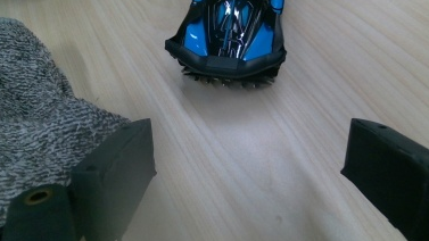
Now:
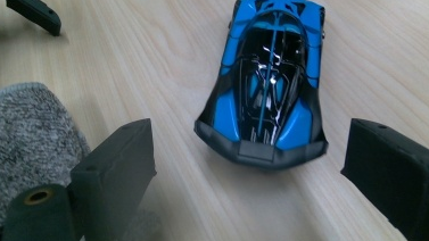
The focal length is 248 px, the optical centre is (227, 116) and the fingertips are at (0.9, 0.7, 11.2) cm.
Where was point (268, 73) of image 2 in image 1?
[234, 1]
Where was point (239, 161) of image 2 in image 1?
[206, 71]
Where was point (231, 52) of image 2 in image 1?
out of view
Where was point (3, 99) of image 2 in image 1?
out of view
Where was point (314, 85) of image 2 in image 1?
[277, 12]
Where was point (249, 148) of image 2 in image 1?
[216, 61]
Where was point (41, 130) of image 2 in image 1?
[21, 60]
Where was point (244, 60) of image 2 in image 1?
out of view
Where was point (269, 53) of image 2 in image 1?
out of view
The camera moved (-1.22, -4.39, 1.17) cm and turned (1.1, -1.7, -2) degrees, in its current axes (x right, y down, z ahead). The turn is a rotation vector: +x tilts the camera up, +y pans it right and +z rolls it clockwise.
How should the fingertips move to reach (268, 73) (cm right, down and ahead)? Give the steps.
Match in image 1: (234, 1)
Lens distortion: small
With the camera's turn undone = (234, 1) rotated by (-1.1, 1.7, 2) degrees = (245, 7)
Disparity in y = 7 - 73 = -66 px
Pixels from centre = 7 - 116 = -109 px
Depth = (focal length × move down - pixels from centre × move ahead) / disparity = (248 × (-4.39) - (-109) × 1.17) / (-66) = (-1088.72 - (-127.53)) / (-66) = -961.19 / (-66) = 14.6 cm
Right of the camera = (x - centre x) × depth / focal length = (268 - 227) × 14.6 / 248 = 2.4 cm
Down from the camera = (y - centre y) × depth / focal length = (73 - 116) × 14.6 / 248 = -2.5 cm
From the fingertips = (right, down, depth) - fingertips = (2.4, -2.5, 14.6) - (0.9, 0.7, 11.2) = (1.5, -3.2, 3.4) cm
Between the fingers? no
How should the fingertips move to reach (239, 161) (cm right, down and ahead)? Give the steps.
Match in image 1: (206, 71)
Lens distortion: small
With the camera's turn undone = (206, 71) rotated by (-1.1, 1.7, 2) degrees = (215, 75)
Disparity in y = 75 - 161 = -86 px
Pixels from centre = 75 - 116 = -41 px
Depth = (focal length × move down - pixels from centre × move ahead) / disparity = (248 × (-4.39) - (-41) × 1.17) / (-86) = (-1088.72 - (-47.97)) / (-86) = -1040.75 / (-86) = 12.1 cm
Right of the camera = (x - centre x) × depth / focal length = (239 - 227) × 12.1 / 248 = 0.6 cm
Down from the camera = (y - centre y) × depth / focal length = (161 - 116) × 12.1 / 248 = 2.2 cm
From the fingertips = (right, down, depth) - fingertips = (0.6, 2.2, 12.1) - (0.9, 0.7, 11.2) = (-0.3, 1.5, 0.9) cm
Between the fingers? maybe
